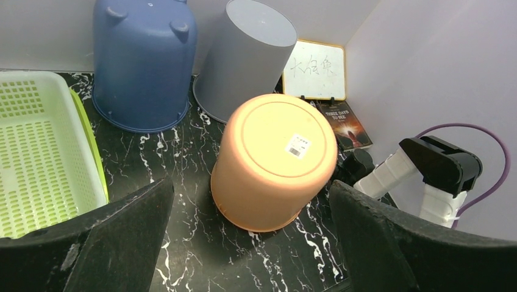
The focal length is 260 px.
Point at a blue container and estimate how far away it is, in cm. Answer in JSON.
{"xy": [144, 30], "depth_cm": 47.7}
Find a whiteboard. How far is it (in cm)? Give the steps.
Position in the image: (313, 75)
Opposite edges: (313, 99), (316, 43)
Size in the image = √((316 − 313)² + (99 − 43)²) = 56 px
Physical size ≈ 20.6 cm
Distance from the camera = focal length × physical size ÷ size in the image = 260 × 20.6 ÷ 56 = 95.6 cm
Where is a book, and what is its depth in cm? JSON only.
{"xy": [352, 137], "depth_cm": 95.4}
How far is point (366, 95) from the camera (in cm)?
96.9
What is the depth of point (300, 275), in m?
0.607
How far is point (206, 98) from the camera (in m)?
0.752
